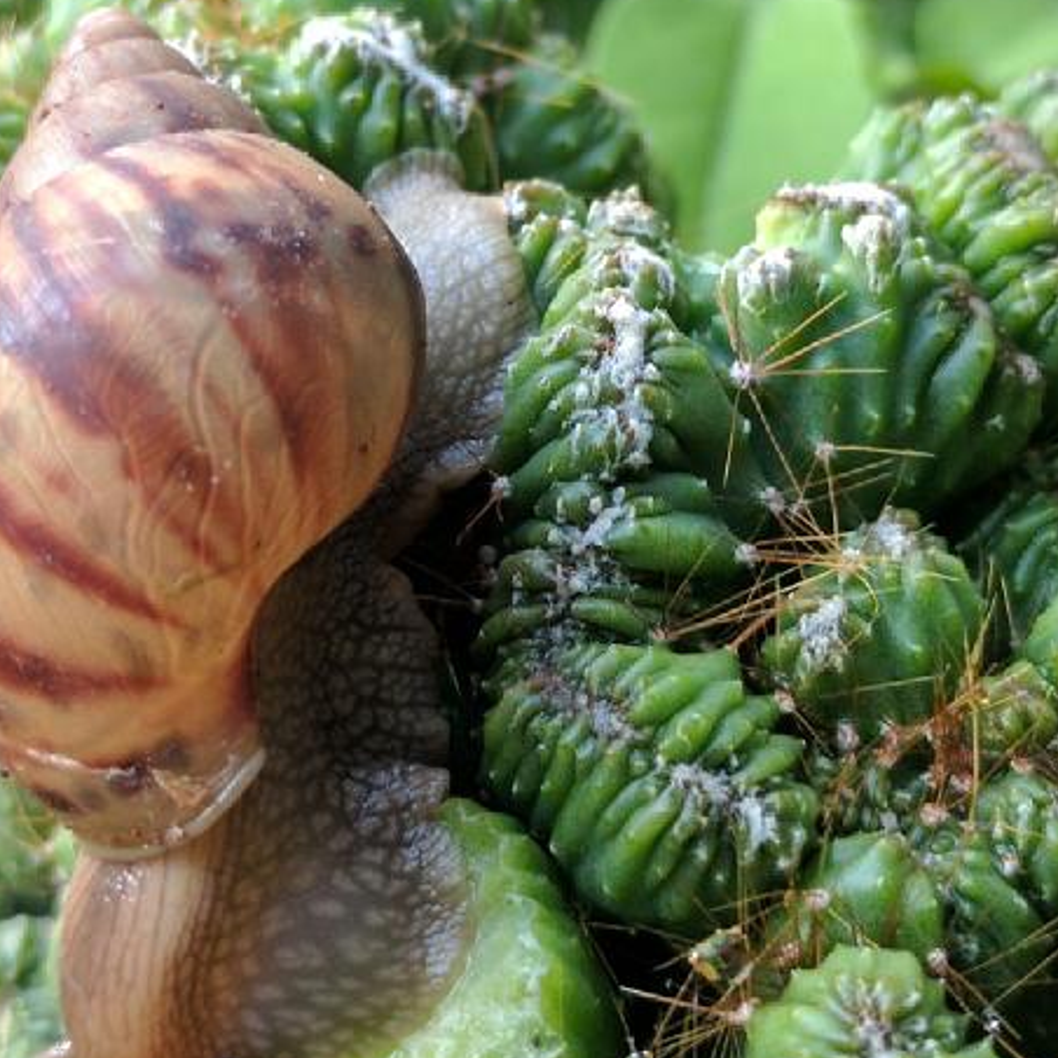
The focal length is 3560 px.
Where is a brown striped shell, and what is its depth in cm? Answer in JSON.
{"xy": [141, 436], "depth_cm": 19.3}
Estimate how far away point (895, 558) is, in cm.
20.8
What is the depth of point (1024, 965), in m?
0.202
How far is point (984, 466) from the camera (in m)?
0.216
